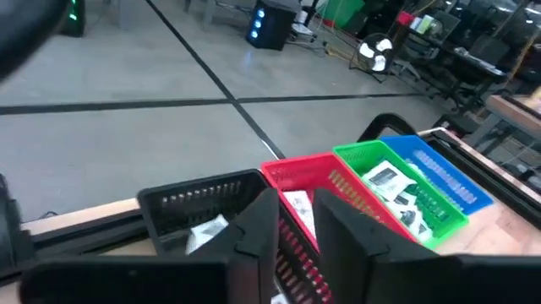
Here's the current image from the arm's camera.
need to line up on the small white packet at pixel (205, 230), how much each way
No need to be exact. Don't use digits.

Seventy-one millimetres left and ninety-four millimetres down

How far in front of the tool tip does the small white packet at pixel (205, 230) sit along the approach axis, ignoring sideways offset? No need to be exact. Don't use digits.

One hundred thirteen millimetres

